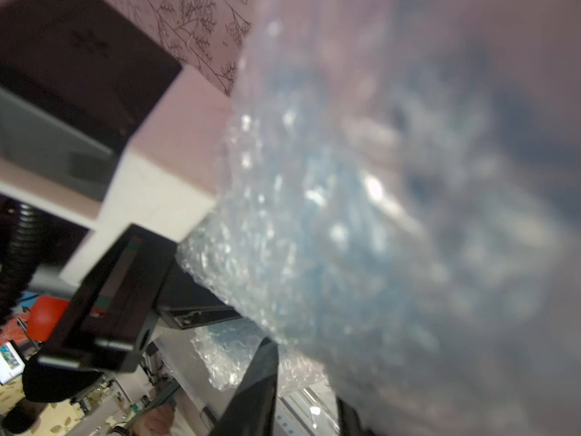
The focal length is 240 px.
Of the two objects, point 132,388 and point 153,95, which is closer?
point 153,95

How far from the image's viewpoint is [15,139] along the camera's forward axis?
0.178 feet

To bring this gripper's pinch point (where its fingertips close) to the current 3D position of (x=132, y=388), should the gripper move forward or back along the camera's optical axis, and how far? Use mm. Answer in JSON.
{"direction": "forward", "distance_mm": 791}

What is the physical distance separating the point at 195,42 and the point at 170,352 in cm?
64.9

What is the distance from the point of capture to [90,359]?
9.8 cm

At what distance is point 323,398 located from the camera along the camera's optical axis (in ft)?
0.830

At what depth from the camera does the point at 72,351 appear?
0.095 metres

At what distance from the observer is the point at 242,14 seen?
142 mm

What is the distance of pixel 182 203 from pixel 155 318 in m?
0.075

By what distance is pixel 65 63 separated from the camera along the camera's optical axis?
5.2 cm

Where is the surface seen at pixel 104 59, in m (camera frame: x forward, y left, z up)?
(0.055, 0.040, 0.032)

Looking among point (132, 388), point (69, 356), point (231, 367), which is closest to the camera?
point (69, 356)

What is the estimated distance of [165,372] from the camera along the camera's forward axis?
835 mm

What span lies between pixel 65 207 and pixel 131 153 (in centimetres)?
2.8

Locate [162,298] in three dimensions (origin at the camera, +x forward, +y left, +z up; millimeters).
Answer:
(109, 55, -32)

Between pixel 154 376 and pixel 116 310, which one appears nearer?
pixel 116 310

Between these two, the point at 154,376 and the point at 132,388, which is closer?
the point at 154,376

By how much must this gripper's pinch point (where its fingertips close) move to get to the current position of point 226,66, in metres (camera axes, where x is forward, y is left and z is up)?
(0.069, 0.049, 0.144)

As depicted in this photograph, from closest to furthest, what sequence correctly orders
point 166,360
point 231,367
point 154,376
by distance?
point 231,367 < point 166,360 < point 154,376

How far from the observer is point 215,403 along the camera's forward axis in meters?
0.541

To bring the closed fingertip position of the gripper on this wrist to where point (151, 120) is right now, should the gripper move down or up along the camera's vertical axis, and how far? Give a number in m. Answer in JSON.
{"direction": "up", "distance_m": 0.070}

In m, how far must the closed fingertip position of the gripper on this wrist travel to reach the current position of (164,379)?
1.012

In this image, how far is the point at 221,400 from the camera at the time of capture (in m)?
0.502

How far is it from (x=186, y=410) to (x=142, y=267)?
1.016 metres

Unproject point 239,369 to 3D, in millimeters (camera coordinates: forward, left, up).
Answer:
(155, 31, -87)

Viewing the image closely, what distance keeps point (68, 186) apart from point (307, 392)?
286 millimetres

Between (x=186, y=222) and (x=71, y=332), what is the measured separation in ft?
0.238
